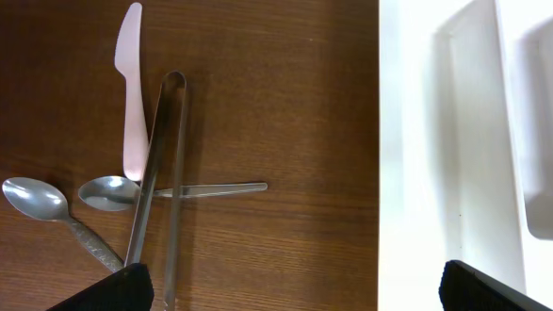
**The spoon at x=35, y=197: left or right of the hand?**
left

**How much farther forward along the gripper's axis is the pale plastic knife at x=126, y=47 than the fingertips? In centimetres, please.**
22.7 centimetres

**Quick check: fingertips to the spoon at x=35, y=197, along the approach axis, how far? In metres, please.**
0.122 metres

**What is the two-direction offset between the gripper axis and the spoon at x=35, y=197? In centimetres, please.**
left by 19.5 centimetres, then down by 4.5 centimetres

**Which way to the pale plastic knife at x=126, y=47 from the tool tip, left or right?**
left

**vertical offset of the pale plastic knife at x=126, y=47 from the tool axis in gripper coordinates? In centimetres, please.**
up by 5.1 centimetres

